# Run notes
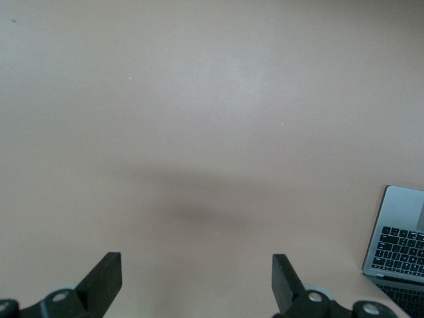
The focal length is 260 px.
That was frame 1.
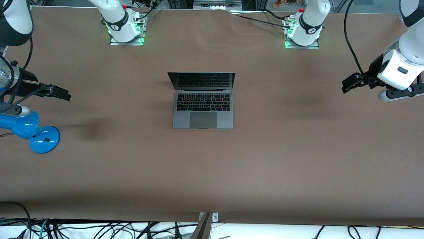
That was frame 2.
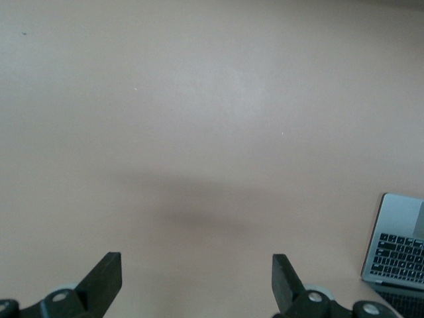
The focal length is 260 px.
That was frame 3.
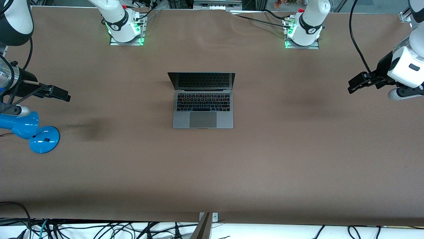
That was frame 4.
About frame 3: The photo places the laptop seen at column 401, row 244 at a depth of 57.4 centimeters.
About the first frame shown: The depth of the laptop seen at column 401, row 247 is 56.2 centimeters.
